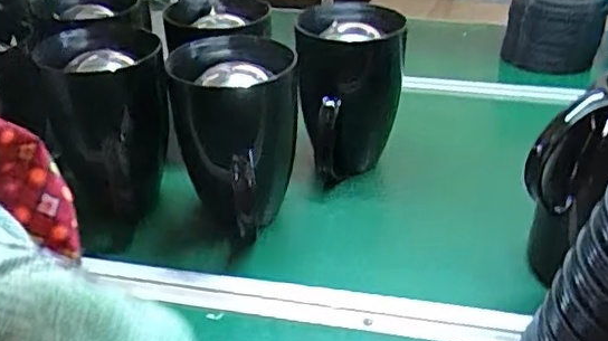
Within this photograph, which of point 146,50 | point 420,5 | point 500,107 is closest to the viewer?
point 146,50

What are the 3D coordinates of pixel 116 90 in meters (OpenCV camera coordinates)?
(-0.198, -0.085, 0.680)

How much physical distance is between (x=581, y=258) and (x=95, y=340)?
406 mm

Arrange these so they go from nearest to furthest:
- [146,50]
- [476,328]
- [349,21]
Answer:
[476,328] < [146,50] < [349,21]

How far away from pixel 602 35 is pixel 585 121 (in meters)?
0.652

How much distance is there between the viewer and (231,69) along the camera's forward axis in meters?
0.644

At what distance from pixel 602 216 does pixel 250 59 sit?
37.1 cm

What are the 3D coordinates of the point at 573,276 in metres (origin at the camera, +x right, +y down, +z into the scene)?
(0.190, 0.075, 0.447)

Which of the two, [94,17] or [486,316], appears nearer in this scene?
[486,316]

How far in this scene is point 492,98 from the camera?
103.5 cm

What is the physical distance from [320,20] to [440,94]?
317mm

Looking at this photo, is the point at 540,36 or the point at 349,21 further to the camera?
the point at 540,36

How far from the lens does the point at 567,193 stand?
60.1 cm

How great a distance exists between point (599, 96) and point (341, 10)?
13.83 inches

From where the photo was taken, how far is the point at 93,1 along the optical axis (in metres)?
0.794

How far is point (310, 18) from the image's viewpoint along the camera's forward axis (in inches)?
31.36

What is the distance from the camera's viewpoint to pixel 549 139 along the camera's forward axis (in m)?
0.549

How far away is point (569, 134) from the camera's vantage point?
1.803 ft

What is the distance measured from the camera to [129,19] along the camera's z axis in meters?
0.781

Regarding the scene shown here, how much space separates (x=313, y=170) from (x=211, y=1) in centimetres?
26.6

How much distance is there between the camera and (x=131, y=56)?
667mm

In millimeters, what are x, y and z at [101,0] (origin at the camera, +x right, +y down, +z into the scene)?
(-253, -212, 802)

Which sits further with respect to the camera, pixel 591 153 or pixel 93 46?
pixel 93 46
